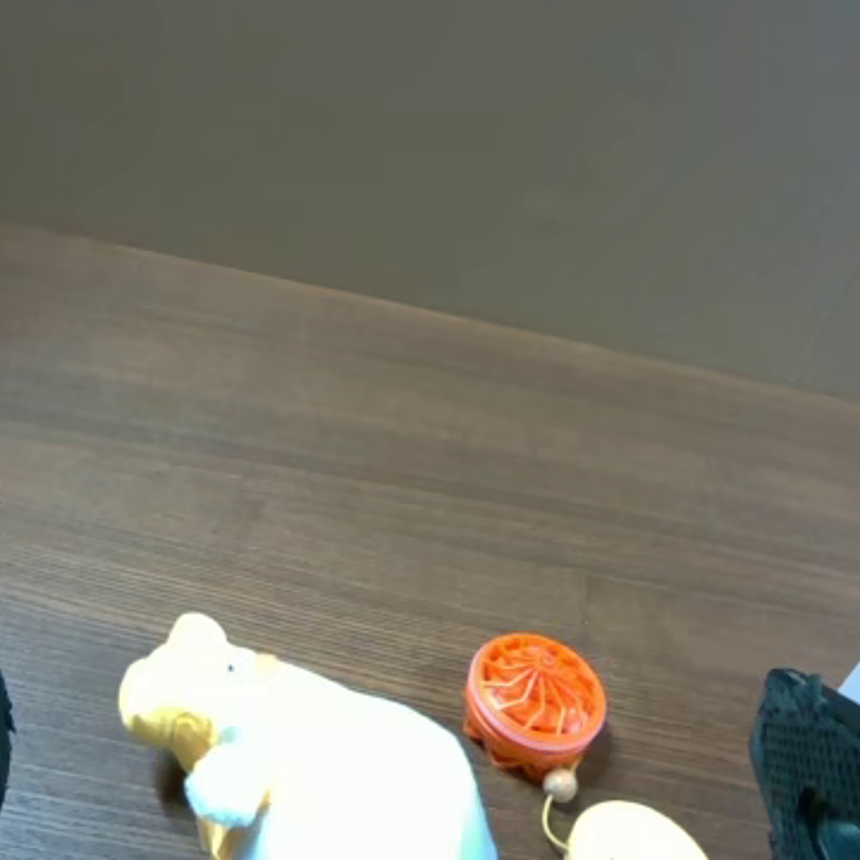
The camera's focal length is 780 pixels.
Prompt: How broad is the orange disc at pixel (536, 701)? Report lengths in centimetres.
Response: Around 5.0 cm across.

